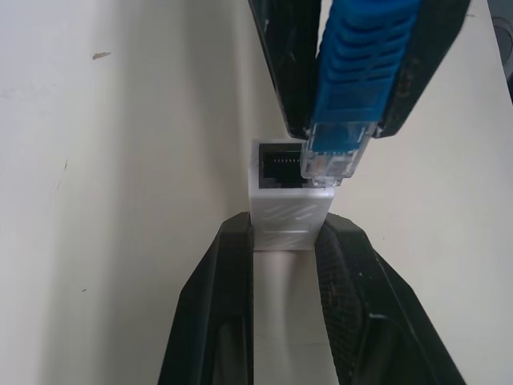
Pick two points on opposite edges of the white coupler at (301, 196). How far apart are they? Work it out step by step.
Real span ≈ 2.0 cm
Edges: (249, 196), (333, 196)
Span in pixels = 333 - 249 = 84 px
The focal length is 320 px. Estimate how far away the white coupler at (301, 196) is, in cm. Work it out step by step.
Depth = focal length · real span / span in pixels = 320 · 2.0 / 84 = 7.6 cm
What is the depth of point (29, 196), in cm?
10.5
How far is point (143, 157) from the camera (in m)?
0.112
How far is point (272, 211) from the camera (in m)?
0.079
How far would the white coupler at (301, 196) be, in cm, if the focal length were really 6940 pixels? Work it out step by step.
Depth = focal length · real span / span in pixels = 6940 · 2.0 / 84 = 165.2 cm
